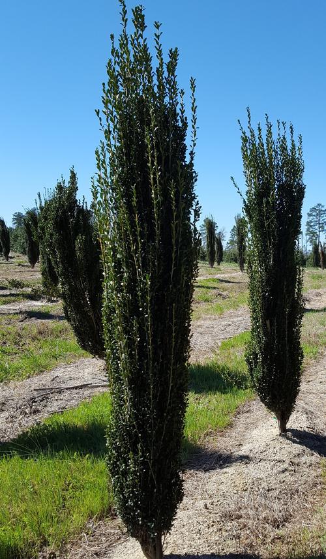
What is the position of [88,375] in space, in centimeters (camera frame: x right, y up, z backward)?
(-168, -215, -913)

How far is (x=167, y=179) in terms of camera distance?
3205mm

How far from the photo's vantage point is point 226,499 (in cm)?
433

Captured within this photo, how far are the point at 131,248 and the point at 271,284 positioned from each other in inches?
121

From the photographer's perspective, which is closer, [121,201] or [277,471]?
[121,201]

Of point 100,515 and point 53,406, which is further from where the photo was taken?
point 53,406

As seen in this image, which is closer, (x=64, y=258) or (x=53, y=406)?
(x=53, y=406)

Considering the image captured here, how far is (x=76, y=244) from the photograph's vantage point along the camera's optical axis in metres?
8.62

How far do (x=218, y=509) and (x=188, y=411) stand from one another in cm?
254

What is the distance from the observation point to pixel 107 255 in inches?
129

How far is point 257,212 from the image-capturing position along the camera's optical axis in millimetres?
5711

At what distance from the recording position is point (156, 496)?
10.7 ft

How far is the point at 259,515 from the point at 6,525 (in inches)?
97.6

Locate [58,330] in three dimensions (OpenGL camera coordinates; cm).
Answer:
(-330, -161, -1283)

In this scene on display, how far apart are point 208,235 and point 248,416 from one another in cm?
3049

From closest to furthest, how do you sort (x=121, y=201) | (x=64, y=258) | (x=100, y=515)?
(x=121, y=201) → (x=100, y=515) → (x=64, y=258)

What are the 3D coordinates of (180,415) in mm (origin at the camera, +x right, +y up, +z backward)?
(145, -1139, -3412)

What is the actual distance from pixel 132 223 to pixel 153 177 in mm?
389

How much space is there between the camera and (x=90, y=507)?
4223 mm

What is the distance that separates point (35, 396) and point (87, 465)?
3.22 metres

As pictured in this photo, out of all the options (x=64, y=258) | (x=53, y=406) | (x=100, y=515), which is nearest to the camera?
(x=100, y=515)

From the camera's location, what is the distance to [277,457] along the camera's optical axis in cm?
515

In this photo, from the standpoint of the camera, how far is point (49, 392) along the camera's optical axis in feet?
26.0
